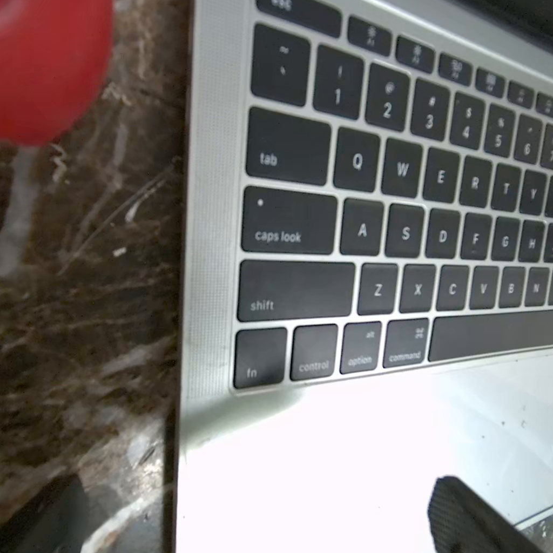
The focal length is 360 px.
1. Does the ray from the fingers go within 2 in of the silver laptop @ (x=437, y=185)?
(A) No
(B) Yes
A
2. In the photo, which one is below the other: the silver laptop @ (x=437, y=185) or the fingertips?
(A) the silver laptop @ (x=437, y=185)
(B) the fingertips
B
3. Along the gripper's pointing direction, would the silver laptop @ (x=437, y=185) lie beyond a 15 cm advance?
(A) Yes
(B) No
B
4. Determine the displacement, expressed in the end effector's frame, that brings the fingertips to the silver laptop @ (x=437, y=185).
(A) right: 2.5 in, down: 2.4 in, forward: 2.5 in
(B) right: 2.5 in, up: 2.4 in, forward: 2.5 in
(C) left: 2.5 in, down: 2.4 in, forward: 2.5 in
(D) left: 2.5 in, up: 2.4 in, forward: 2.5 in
B
